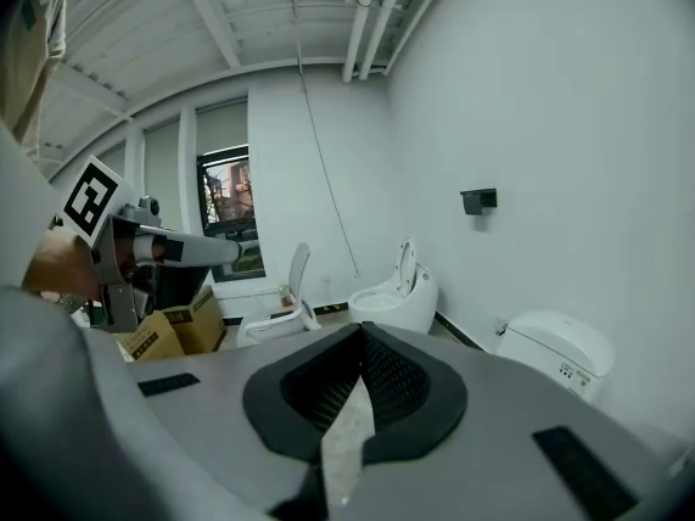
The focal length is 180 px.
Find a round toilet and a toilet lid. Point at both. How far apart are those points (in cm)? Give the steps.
Round toilet: at (403, 301), depth ~ 113.9 cm
Toilet lid: at (405, 273), depth ~ 123.0 cm
Offset in the image plane ~ 16.9 cm
Depth offset = 123.0 - 113.9 = 9.1 cm
Total distance = sqrt(offset in the image plane**2 + depth offset**2) = sqrt(16.9**2 + 9.1**2) = 19.2 cm
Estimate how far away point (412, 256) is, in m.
1.166
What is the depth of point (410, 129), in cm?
148.4
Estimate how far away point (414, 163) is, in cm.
155.1
